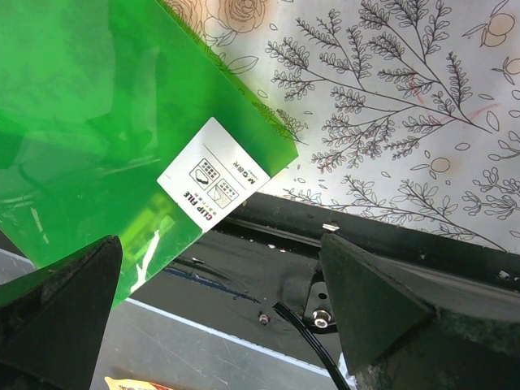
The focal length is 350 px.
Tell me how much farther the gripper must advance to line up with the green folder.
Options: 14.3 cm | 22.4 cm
14.3 cm
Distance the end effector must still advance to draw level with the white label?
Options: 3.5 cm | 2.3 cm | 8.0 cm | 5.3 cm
8.0 cm
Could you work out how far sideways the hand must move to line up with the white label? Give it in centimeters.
Left: 0.6 cm
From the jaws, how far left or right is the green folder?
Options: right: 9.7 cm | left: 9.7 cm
left: 9.7 cm
